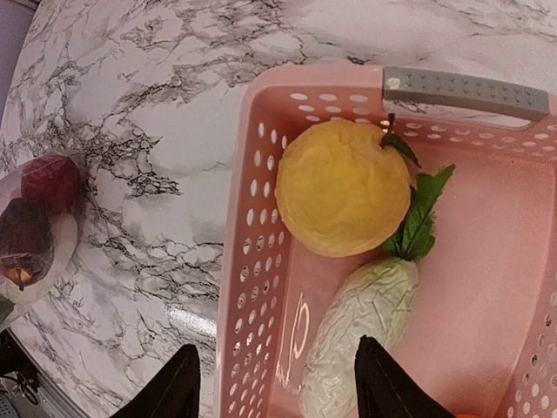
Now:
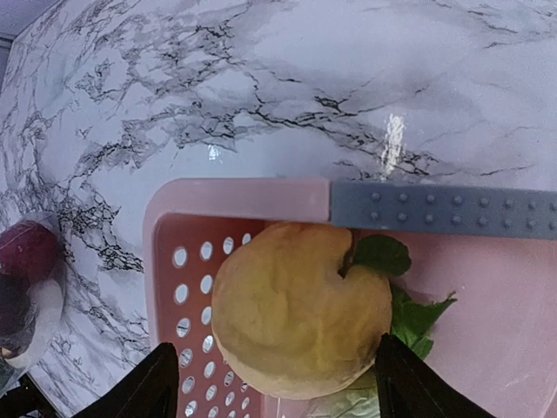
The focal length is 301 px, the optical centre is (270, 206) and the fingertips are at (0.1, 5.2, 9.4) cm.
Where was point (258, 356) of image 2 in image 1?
[326, 190]
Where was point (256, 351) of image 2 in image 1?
[325, 184]
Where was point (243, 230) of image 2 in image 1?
[294, 135]
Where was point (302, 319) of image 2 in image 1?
[361, 162]
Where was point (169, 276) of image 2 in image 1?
[254, 141]
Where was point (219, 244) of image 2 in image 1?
[280, 137]
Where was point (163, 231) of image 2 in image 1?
[257, 104]
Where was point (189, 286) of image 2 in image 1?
[262, 156]
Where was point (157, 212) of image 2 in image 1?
[259, 87]
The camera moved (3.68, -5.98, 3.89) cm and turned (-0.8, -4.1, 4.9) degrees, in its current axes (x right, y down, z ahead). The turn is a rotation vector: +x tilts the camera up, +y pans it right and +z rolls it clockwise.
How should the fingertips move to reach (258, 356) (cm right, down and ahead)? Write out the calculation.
Match in image 1: (326, 190)
Lens distortion: large, but it mostly cancels out here
With the camera's turn undone = (326, 190) rotated by (0.8, 4.1, -4.9) degrees = (347, 180)
Shift in y = 180 - 356 = -176 px
Pixels from centre = 180 - 206 = -26 px
Depth = (focal length * move down - pixels from centre * move ahead) / shift = (301 * (-5.98) - (-26) * 3.89) / (-176) = (-1799.98 - (-101.14)) / (-176) = -1698.84 / (-176) = 9.7 cm
Right of the camera: about -0.4 cm
Down from the camera: about 5.3 cm
From the fingertips = (right, down, depth) - fingertips = (-0.4, 5.3, 9.7) - (0.1, 5.2, 9.4) = (-0.5, 0.1, 0.3) cm
Between the fingers? yes
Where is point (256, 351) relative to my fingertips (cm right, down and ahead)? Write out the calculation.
Match in image 1: (325, 184)
Lens distortion: large, but it mostly cancels out here
With the camera's turn undone = (325, 184) rotated by (0.8, 4.1, -4.9) degrees = (345, 174)
Shift in y = 174 - 351 = -177 px
Pixels from centre = 174 - 206 = -32 px
Depth = (focal length * move down - pixels from centre * move ahead) / shift = (301 * (-5.98) - (-32) * 3.89) / (-177) = (-1799.98 - (-124.48)) / (-177) = -1675.5 / (-177) = 9.5 cm
Right of the camera: about -0.5 cm
Down from the camera: about 5.0 cm
From the fingertips = (right, down, depth) - fingertips = (-0.5, 5.0, 9.5) - (0.1, 5.2, 9.4) = (-0.6, -0.2, 0.1) cm
Between the fingers? yes
